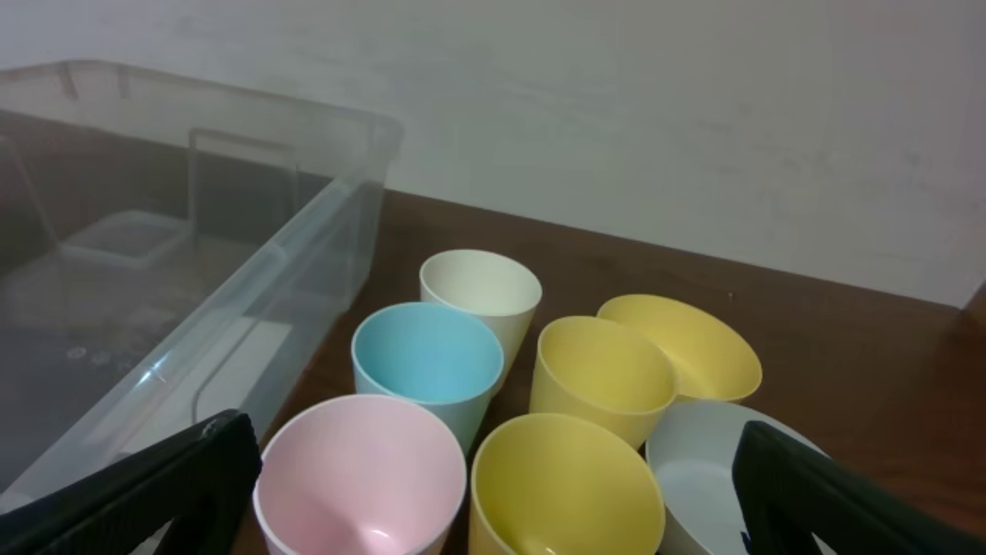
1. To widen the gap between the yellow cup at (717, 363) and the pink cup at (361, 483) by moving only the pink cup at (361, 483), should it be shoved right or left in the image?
left
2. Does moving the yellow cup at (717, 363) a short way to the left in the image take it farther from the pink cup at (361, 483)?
no
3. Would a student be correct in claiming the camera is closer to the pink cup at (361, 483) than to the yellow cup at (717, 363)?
yes
